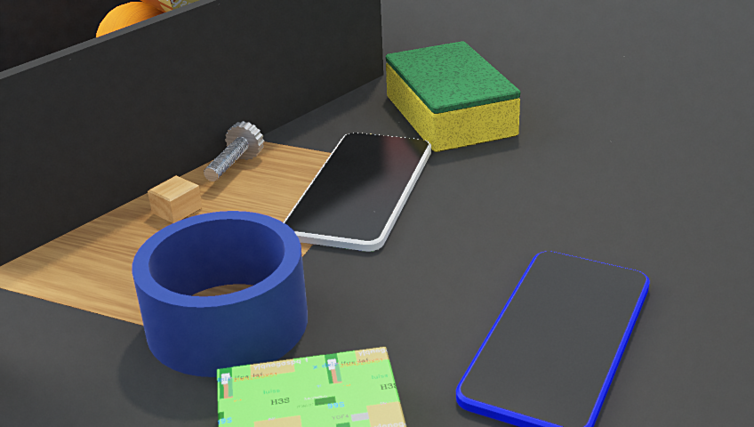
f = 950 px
the phone near (555,343) observed depth (centimetres):
52
the block near (175,199) depth from viewpoint (centimetres):
64
viewer distance to the point at (148,107) (centimetres):
67
real distance the phone near (555,343) to the bolt near (237,147) (centimetres):
30
